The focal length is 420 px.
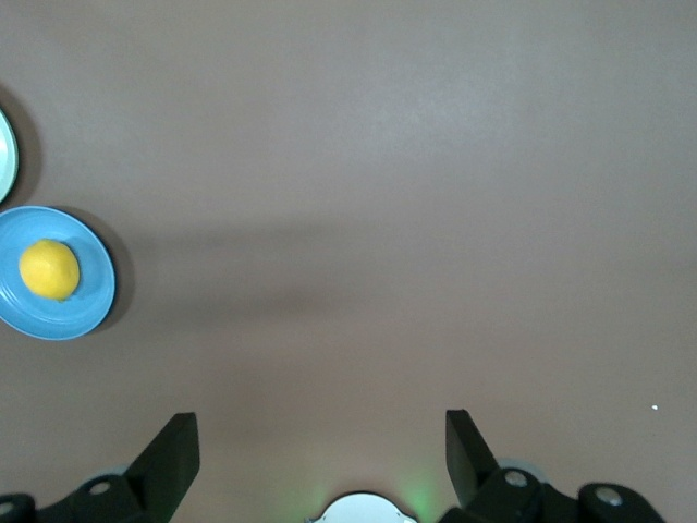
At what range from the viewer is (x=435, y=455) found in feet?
2.217

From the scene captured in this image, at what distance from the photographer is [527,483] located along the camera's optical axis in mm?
102

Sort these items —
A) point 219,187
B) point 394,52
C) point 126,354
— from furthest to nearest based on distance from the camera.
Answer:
point 126,354 > point 219,187 > point 394,52

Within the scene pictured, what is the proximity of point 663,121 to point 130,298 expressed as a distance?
0.785 meters

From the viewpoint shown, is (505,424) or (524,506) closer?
(524,506)

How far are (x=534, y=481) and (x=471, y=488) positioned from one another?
21mm

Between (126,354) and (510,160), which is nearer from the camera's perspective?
(510,160)

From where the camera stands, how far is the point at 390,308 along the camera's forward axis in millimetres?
620

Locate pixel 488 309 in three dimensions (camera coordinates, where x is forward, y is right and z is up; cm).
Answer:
(61.8, 20.1, -6.9)

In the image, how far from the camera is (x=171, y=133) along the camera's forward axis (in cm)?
57.0

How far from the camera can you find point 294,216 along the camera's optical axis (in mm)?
592

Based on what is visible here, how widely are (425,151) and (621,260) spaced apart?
0.323 meters

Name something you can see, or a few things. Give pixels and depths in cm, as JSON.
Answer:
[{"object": "lemon", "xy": [49, 269], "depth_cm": 55.9}, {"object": "blue plate", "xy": [93, 300], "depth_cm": 61.5}]

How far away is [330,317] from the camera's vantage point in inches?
24.62

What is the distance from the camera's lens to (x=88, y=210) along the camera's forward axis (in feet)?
1.957

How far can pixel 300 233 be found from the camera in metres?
0.598

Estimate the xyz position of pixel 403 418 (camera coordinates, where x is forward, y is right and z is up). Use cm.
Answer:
(66.2, 8.2, -24.5)

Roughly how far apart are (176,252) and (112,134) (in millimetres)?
180
